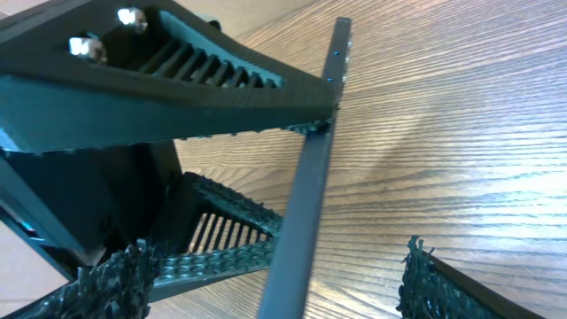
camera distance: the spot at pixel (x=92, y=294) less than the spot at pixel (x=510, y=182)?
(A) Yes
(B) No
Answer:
A
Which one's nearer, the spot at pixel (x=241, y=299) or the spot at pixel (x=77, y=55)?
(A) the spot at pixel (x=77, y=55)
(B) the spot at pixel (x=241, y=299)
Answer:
A
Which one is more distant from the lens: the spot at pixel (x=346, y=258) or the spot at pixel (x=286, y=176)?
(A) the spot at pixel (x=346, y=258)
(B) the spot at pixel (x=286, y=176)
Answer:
B
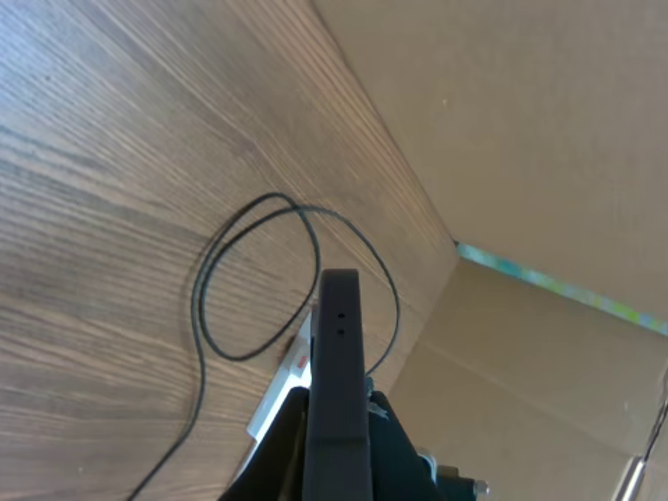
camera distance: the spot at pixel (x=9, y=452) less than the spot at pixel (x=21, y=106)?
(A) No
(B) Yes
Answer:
A
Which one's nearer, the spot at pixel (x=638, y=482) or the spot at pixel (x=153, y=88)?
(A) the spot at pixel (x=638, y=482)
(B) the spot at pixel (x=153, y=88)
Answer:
B
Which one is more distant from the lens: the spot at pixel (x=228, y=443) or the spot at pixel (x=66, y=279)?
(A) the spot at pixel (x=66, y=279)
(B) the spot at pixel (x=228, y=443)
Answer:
B
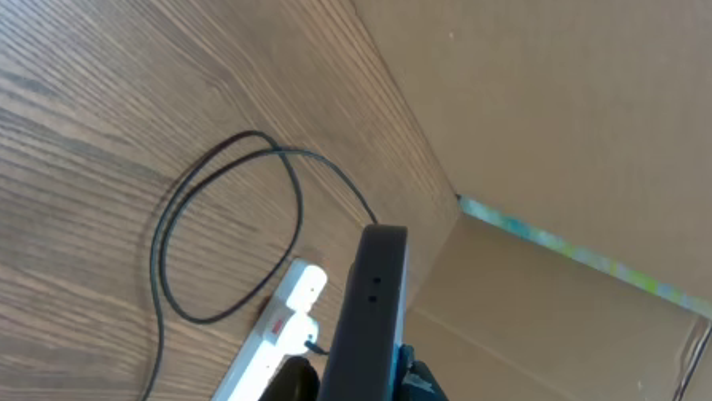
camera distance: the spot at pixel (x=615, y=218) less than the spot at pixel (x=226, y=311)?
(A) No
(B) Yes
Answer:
A
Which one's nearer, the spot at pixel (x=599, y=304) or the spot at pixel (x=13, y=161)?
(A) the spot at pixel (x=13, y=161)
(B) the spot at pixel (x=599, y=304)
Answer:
A
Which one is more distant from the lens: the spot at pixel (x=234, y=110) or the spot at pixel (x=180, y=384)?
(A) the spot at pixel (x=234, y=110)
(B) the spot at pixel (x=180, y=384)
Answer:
B
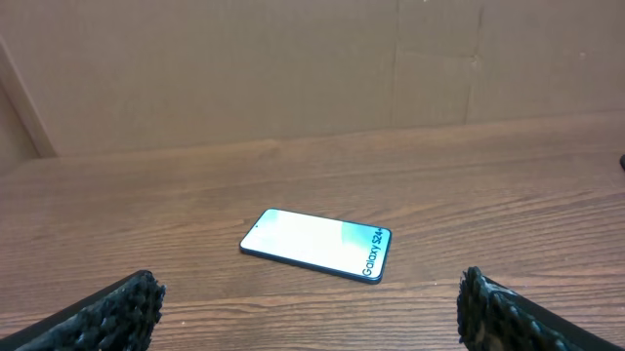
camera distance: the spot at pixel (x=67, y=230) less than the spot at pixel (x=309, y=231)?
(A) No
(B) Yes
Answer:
A
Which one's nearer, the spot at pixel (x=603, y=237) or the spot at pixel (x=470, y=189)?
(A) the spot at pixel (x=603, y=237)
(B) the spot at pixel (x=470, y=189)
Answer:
A
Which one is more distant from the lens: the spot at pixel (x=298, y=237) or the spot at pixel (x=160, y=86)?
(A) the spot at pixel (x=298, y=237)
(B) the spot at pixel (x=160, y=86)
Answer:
B
